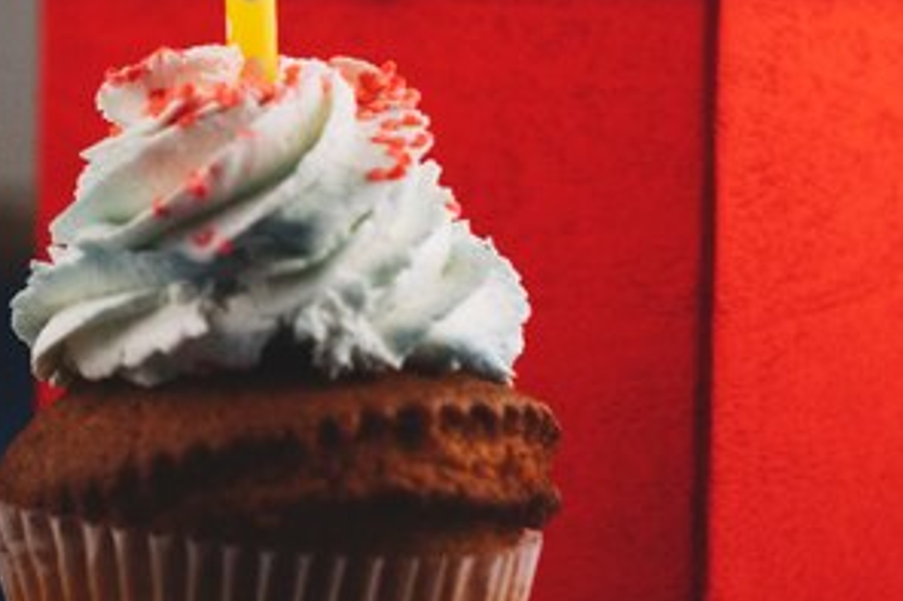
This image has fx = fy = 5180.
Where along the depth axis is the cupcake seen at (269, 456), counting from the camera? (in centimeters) Depth: 58.8 centimetres.
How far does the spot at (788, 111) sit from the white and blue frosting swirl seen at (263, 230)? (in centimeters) Looks like 10.6 centimetres.
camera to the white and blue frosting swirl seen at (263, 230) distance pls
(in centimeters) The camera is 59.5 centimetres from the white and blue frosting swirl seen at (263, 230).
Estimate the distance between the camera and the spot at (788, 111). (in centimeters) Roughly 67.4 centimetres.
